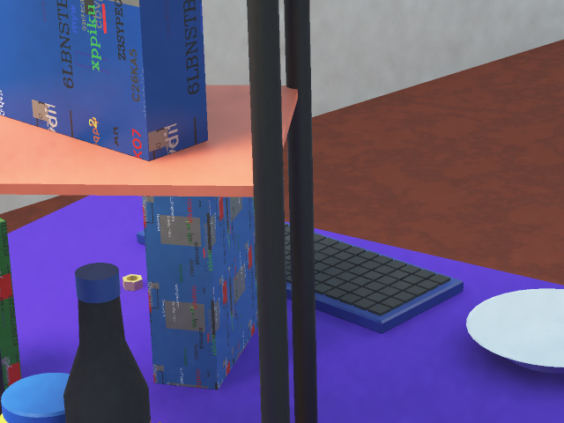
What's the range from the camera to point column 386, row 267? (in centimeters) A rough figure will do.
approximately 158 centimeters
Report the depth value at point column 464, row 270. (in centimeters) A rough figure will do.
approximately 161 centimeters
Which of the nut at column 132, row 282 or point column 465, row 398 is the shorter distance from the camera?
point column 465, row 398
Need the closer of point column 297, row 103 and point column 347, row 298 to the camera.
point column 297, row 103
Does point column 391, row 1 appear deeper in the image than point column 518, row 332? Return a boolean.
true
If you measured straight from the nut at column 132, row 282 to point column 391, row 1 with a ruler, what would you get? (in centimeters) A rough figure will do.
approximately 362 centimeters
